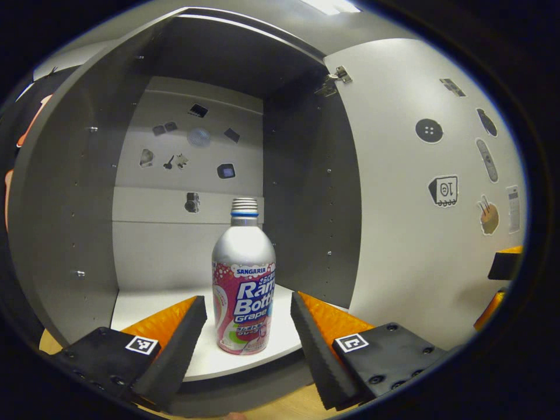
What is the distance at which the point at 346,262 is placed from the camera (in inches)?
11.12

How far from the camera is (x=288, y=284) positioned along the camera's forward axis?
0.383 metres

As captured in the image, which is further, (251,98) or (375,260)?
(251,98)

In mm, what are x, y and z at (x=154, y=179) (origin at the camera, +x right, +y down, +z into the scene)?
(-249, -73, 308)

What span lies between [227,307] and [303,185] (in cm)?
29.1

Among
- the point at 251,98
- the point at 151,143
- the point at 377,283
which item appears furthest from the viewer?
the point at 251,98

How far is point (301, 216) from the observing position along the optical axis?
37.2 cm

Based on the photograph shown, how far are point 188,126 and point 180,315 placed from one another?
435 millimetres

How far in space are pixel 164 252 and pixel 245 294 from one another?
0.835 ft

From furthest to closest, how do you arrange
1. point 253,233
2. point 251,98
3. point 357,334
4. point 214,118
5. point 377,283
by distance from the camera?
point 251,98 > point 214,118 > point 377,283 > point 253,233 > point 357,334

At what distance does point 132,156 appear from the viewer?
0.277 m

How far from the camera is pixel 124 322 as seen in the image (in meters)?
0.148

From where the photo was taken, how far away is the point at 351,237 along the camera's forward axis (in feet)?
0.918

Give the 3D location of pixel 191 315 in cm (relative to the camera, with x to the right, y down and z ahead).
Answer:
(-5.7, 8.3, 9.7)

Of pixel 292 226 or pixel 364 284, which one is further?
pixel 292 226

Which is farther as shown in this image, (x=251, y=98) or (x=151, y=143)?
(x=251, y=98)

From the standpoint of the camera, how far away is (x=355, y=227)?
27.6 centimetres

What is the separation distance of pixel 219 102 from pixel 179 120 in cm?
14.0

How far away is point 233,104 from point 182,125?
17.8 cm

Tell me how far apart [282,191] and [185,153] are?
0.787ft

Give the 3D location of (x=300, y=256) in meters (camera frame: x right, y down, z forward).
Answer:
(0.043, 0.106, 0.367)

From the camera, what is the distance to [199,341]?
0.532 ft

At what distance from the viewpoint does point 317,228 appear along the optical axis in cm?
33.9
